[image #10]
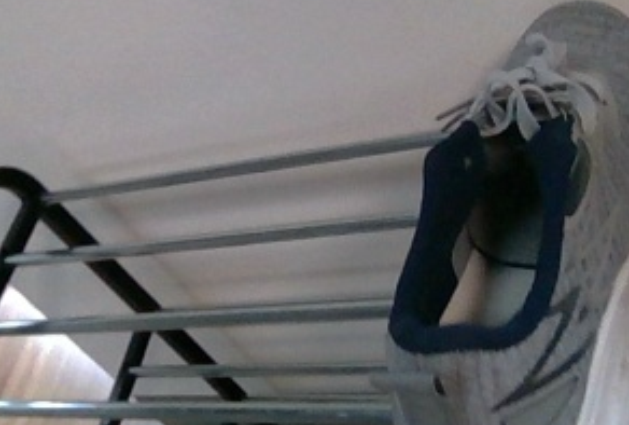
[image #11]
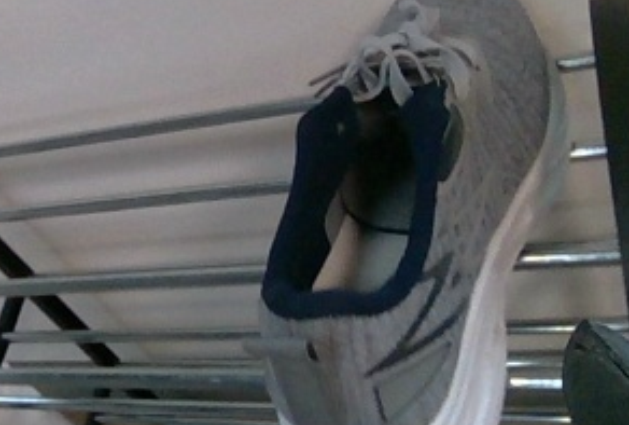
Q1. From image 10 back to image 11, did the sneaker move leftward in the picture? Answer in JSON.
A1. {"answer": "yes"}

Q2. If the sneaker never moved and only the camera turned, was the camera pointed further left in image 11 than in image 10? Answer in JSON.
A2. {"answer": "no"}

